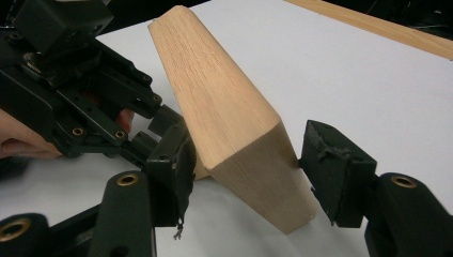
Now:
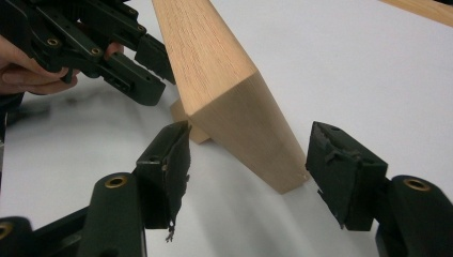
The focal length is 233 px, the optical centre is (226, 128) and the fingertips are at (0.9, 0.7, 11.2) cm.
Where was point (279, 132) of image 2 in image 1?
[294, 175]
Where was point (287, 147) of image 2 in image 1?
[300, 189]
